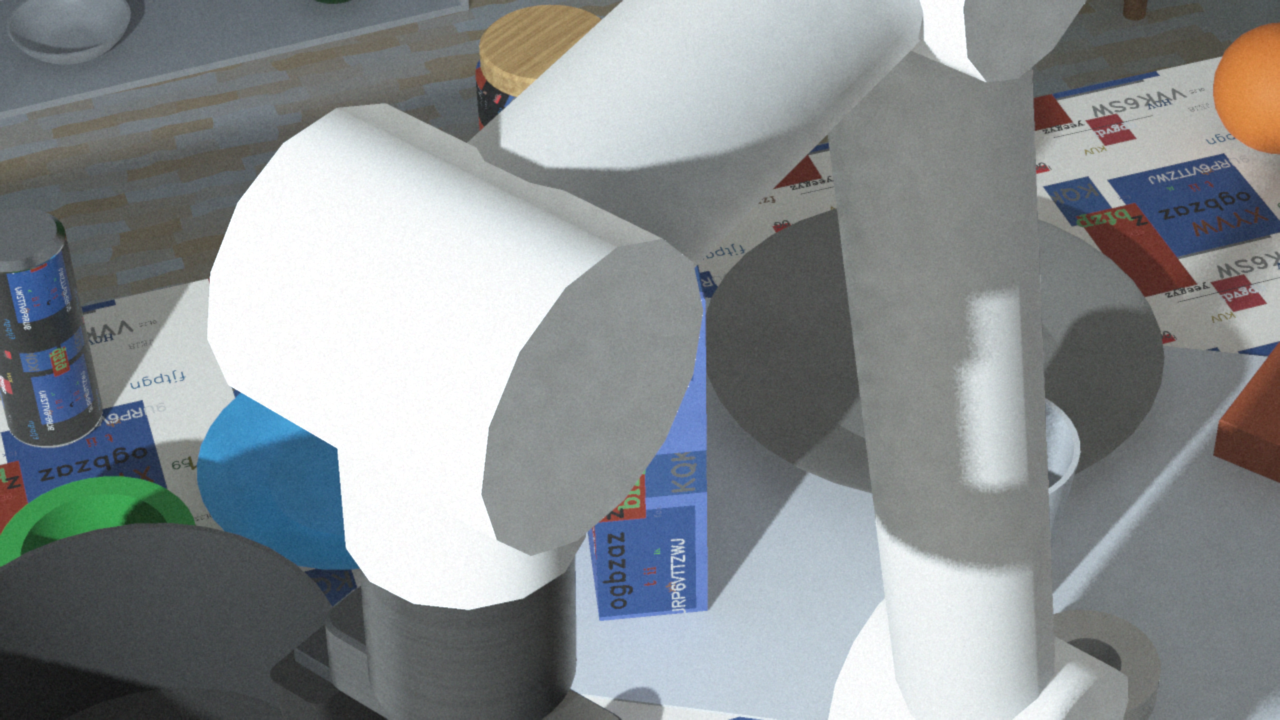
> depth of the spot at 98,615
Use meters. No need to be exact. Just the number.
1.3
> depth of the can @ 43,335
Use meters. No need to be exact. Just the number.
1.4
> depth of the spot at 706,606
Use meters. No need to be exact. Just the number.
1.4
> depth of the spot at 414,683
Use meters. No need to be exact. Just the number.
0.7
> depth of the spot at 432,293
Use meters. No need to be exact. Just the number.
0.6
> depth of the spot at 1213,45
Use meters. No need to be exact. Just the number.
3.2
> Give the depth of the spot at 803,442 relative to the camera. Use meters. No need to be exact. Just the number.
1.4
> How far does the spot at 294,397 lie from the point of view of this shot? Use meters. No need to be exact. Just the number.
0.7
